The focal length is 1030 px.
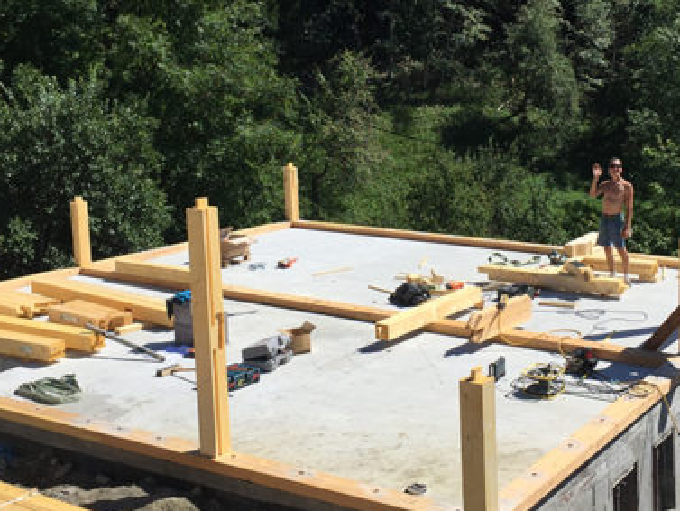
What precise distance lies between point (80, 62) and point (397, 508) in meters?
22.3

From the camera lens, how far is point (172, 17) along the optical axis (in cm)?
2867

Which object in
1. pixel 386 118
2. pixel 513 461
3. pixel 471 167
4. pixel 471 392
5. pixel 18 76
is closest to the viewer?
pixel 471 392

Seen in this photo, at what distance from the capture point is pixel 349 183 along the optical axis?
3118 cm

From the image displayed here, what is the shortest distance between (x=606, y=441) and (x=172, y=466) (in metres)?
3.59

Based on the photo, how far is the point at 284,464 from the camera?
830cm

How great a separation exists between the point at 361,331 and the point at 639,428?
11.7ft

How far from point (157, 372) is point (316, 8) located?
31.7 metres

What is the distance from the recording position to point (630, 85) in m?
36.2

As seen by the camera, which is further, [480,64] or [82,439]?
[480,64]

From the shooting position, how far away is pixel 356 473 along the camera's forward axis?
821cm

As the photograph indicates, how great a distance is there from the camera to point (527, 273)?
13200 millimetres

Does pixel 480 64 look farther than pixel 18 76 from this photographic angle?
Yes

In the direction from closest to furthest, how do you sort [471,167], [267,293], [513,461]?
[513,461]
[267,293]
[471,167]

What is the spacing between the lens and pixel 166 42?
27.3 metres

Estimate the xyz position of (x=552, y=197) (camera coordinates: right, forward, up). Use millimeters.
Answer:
(6872, 33088, 1865)

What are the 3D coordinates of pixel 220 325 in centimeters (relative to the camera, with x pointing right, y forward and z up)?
(-95, 834, -55)

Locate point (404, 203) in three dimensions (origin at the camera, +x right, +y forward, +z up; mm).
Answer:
(1884, 29807, 1522)

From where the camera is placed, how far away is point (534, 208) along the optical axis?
2734 centimetres

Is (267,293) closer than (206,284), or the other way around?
(206,284)

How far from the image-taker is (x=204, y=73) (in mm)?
27252

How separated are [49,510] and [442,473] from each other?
9.79ft

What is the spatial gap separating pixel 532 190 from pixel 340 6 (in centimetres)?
1406
